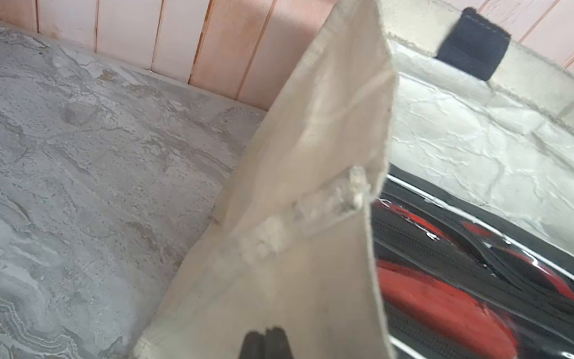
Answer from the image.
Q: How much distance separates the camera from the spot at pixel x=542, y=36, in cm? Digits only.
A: 41.8
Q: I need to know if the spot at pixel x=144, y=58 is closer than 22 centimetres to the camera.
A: no
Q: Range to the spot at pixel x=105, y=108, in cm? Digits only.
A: 38.7
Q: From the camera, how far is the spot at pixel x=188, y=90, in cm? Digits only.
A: 44.4
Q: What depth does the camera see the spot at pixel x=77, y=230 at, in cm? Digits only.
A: 31.4
